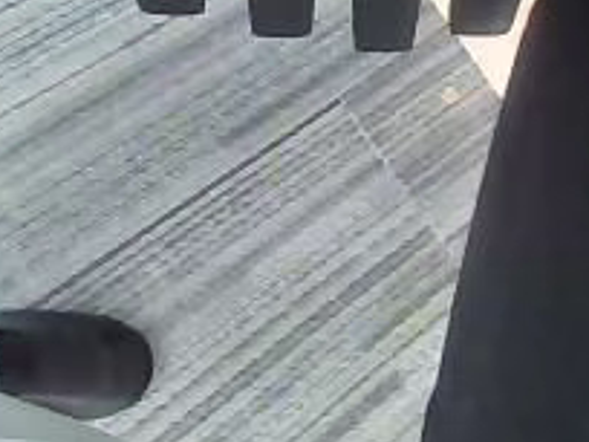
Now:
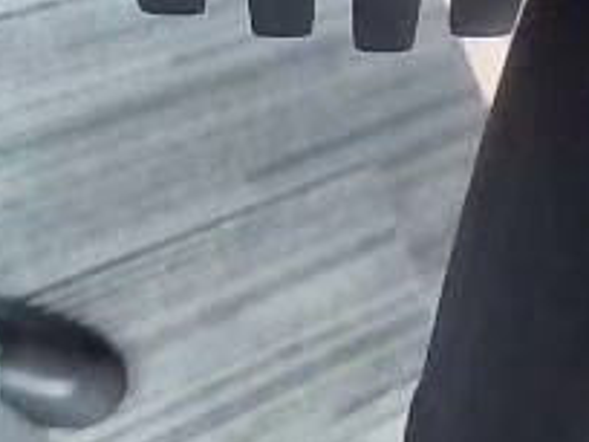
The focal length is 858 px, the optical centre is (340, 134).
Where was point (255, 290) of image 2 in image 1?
[257, 247]
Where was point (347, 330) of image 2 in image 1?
[356, 265]
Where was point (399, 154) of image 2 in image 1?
[368, 84]
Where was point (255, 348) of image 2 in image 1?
[270, 302]
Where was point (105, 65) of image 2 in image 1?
[56, 62]
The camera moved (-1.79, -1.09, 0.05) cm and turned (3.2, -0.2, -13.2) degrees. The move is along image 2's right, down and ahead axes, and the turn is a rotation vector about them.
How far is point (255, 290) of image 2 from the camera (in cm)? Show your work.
Match in image 1: (257, 247)
Lens distortion: small
Without the rotation = (257, 247) rotated by (-3.2, 0.2, 13.2) degrees = (230, 274)
Disparity in x = 230 − 255 = -25 px
Pixels from centre = 230 − 340 = -110 px
Depth = (focal length × move right − pixels from centre × move ahead) ÷ disparity = (858 × (-1.79) − (-110) × 0.05) ÷ (-25) = (-1535.82 − (-5.5)) ÷ (-25) = -1530.32 ÷ (-25) = 61.2 cm
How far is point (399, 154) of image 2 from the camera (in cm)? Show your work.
Match in image 1: (368, 84)
Lens distortion: small
Without the rotation = (368, 84) rotated by (-3.2, 0.2, 13.2) degrees = (376, 140)
Disparity in x = 376 − 399 = -23 px
Pixels from centre = 376 − 340 = 36 px
Depth = (focal length × move right − pixels from centre × move ahead) ÷ disparity = (858 × (-1.79) − 36 × 0.05) ÷ (-23) = (-1535.82 − 1.8) ÷ (-23) = -1537.62 ÷ (-23) = 66.9 cm
